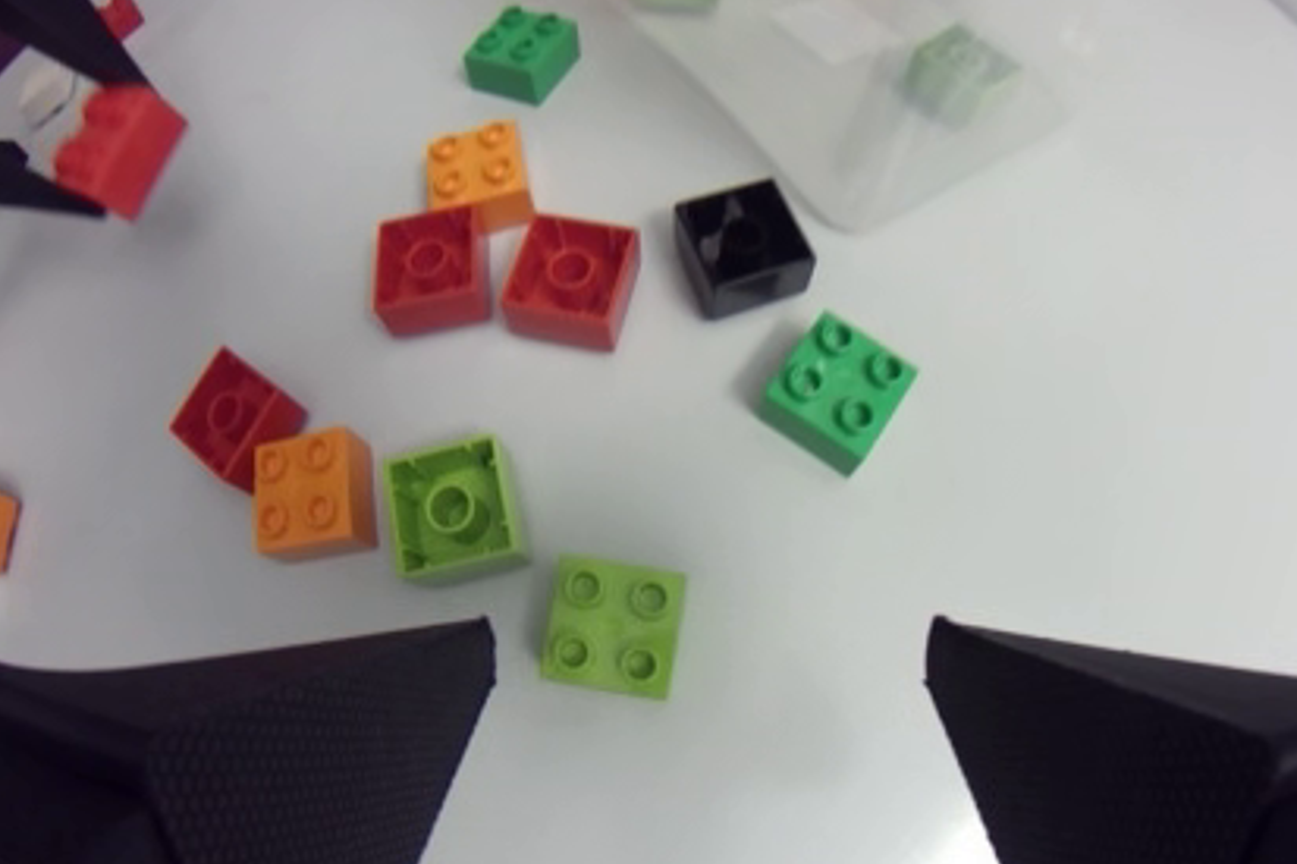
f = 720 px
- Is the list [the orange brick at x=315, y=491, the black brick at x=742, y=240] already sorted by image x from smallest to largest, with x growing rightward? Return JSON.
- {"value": "yes"}
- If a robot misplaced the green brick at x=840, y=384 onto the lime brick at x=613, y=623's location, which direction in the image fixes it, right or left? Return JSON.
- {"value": "right"}
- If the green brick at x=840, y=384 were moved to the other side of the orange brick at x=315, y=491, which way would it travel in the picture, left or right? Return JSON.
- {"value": "left"}
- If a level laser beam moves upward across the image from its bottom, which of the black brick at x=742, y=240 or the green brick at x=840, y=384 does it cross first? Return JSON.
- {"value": "the green brick"}
